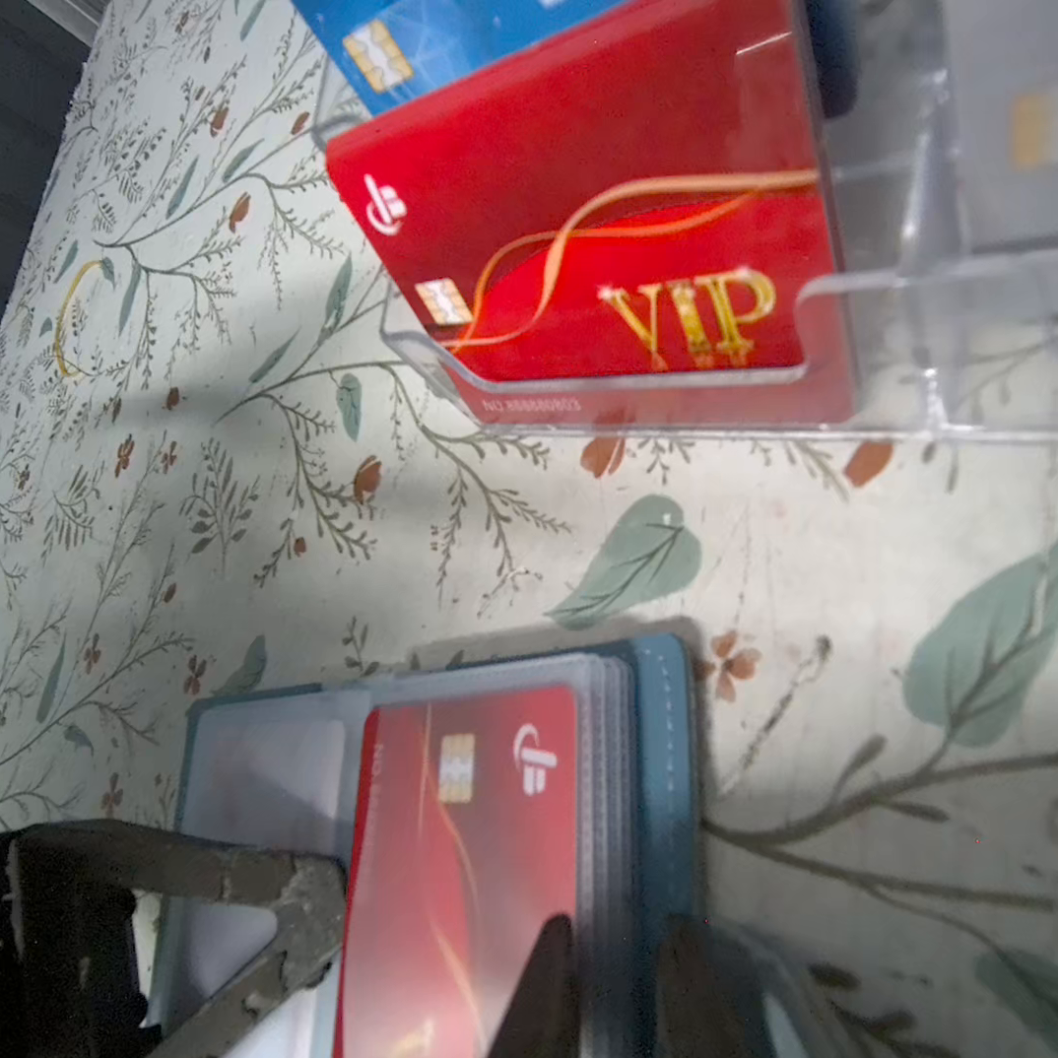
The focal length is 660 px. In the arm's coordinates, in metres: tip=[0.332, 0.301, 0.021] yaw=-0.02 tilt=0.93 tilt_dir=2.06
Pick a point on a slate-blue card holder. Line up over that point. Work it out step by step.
Slate-blue card holder: at (664, 737)
Going straight down, the gripper lands at: (622, 954)
Offset right in the image ≈ 0.004 m
Offset up in the image ≈ 0.029 m
Image right, in the arm's axes = (cos(yaw), sin(yaw)) = (cos(-0.02), sin(-0.02)) = (1.000, -0.020)
Image up, in the arm's axes = (-sin(yaw), cos(yaw)) = (0.020, 1.000)
Move = offset right × image right + offset up × image up = 0.004 × (1.000, -0.020) + 0.029 × (0.020, 1.000) = (0.005, 0.029) m
New position = tip + move = (0.332, 0.301) + (0.005, 0.029) = (0.337, 0.330) m
Length of the move = √(0.005² + 0.029²) = 0.029 m
Lined up to begin with (within 0.02 m)? 0.029 ≥ 0.02, so no
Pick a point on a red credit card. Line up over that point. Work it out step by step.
Red credit card: at (459, 880)
Going straight down, the gripper lands at: (622, 954)
Offset right in the image ≈ -0.031 m
Offset up in the image ≈ 0.008 m
Image right, in the arm's axes = (cos(yaw), sin(yaw)) = (cos(-0.02), sin(-0.02)) = (1.000, -0.020)
Image up, in the arm's axes = (-sin(yaw), cos(yaw)) = (0.020, 1.000)
Move = offset right × image right + offset up × image up = -0.031 × (1.000, -0.020) + 0.008 × (0.020, 1.000) = (-0.031, 0.009) m
New position = tip + move = (0.332, 0.301) + (-0.031, 0.009) = (0.301, 0.310) m
Length of the move = √((-0.031)² + 0.009²) = 0.032 m
Lined up to begin with (within 0.02 m)? 0.032 ≥ 0.02, so no
